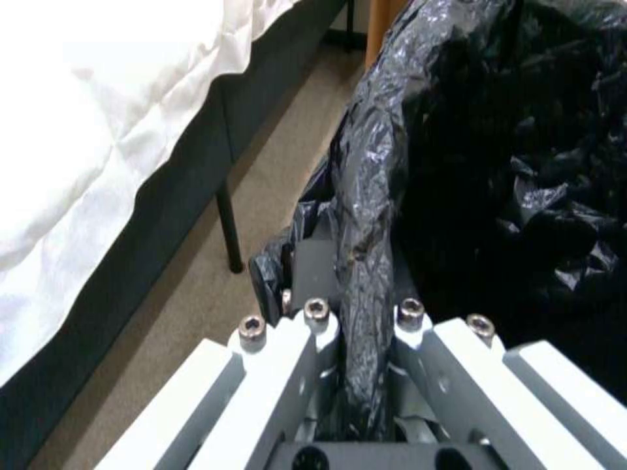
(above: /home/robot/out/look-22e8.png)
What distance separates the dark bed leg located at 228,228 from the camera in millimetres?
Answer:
around 594 mm
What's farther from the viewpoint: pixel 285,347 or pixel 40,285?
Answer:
pixel 40,285
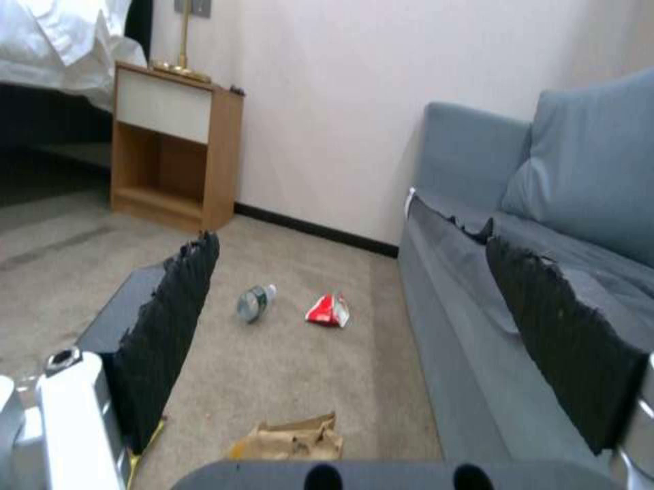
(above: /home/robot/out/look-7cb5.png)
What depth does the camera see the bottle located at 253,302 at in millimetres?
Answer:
around 856 mm
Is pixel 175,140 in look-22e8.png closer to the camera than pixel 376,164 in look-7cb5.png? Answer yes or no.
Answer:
yes
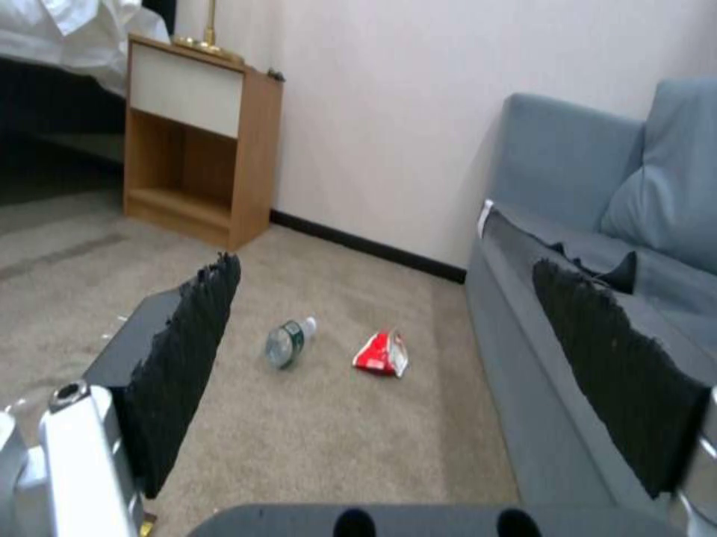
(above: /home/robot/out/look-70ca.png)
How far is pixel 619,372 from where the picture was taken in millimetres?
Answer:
around 87 mm
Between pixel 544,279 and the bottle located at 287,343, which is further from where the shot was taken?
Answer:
the bottle located at 287,343
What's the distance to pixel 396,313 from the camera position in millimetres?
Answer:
around 1117 mm
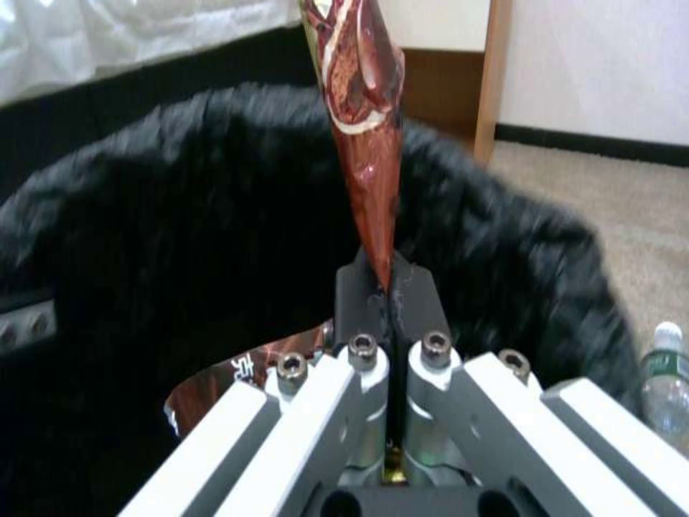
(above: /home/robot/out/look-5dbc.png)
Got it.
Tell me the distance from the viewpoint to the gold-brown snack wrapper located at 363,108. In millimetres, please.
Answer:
around 99 mm
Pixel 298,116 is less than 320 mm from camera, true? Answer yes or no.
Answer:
yes
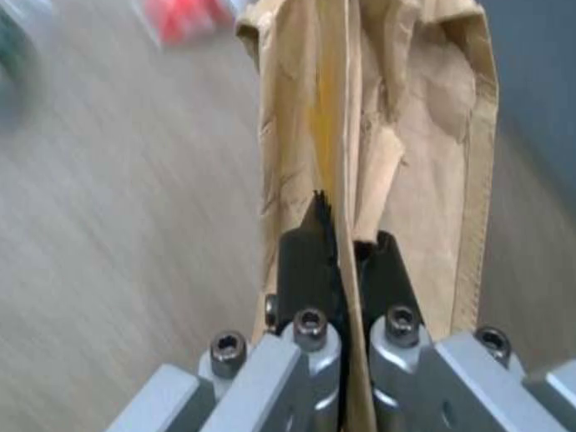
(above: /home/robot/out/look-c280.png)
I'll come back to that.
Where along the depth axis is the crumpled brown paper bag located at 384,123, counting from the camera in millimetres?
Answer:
around 152 mm
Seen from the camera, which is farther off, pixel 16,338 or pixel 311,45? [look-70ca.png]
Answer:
pixel 311,45
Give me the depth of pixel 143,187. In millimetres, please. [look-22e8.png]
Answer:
around 326 mm
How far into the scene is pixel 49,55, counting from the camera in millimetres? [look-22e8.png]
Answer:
around 169 mm
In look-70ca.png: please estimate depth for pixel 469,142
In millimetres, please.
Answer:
around 1403 mm
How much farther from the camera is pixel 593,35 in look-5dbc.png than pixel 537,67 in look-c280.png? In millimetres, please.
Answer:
671 mm
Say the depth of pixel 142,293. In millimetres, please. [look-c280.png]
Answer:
around 274 mm
